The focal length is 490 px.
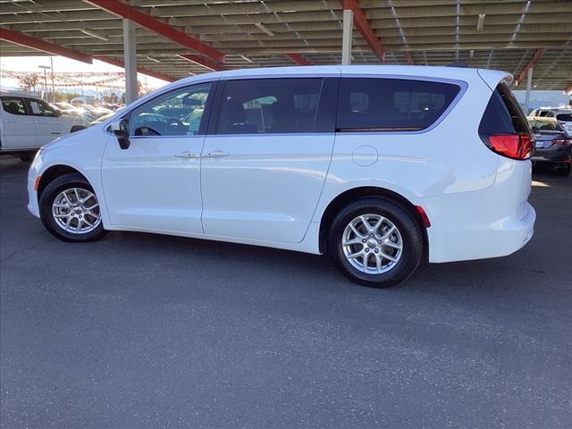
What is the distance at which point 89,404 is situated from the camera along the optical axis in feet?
8.82

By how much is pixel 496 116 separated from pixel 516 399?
2.16 m

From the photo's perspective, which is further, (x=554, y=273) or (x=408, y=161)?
(x=554, y=273)

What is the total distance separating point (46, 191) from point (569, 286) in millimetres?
5322

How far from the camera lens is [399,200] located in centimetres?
407

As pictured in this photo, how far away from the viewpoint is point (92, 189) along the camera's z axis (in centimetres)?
534

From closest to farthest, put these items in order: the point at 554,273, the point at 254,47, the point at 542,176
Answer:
the point at 554,273
the point at 542,176
the point at 254,47

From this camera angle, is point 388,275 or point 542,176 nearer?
point 388,275

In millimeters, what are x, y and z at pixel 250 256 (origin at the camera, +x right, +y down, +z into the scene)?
(-367, 441, 5102)

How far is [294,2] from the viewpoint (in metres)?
14.3

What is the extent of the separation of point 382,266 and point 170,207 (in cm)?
211

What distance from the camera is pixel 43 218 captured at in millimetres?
5484

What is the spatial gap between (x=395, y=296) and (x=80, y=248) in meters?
3.40

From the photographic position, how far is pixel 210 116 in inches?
182

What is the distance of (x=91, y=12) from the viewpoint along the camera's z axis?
16469 millimetres

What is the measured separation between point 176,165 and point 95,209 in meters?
1.36

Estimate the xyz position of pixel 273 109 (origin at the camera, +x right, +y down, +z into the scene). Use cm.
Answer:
(-12, -95, 443)

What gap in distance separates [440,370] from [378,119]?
2.07m

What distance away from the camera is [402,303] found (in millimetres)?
3947

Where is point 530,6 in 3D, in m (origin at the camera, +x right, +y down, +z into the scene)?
(6.92, -5.89, 13.90)

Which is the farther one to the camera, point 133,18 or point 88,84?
point 88,84

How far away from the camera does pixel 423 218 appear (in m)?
3.96

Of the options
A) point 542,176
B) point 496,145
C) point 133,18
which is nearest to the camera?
point 496,145
